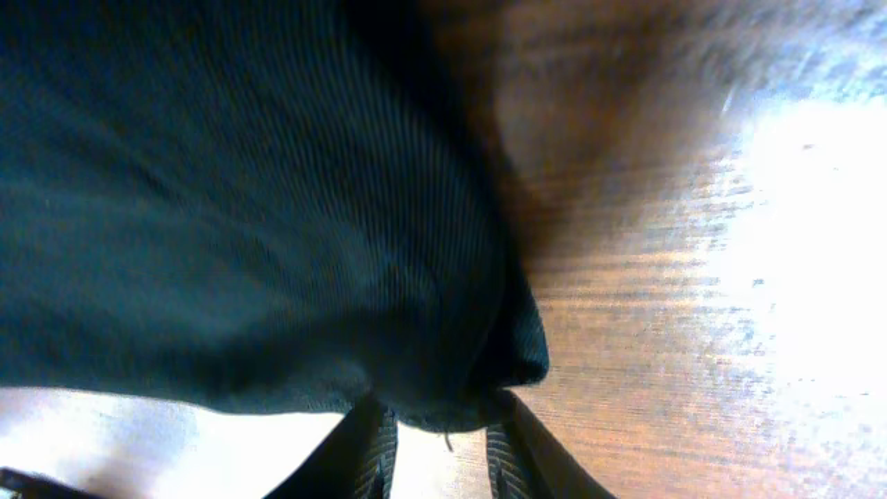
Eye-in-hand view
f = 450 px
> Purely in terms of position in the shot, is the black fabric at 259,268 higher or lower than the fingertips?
higher
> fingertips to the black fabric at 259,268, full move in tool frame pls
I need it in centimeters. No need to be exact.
4 to the left, then 3 up, then 1 forward
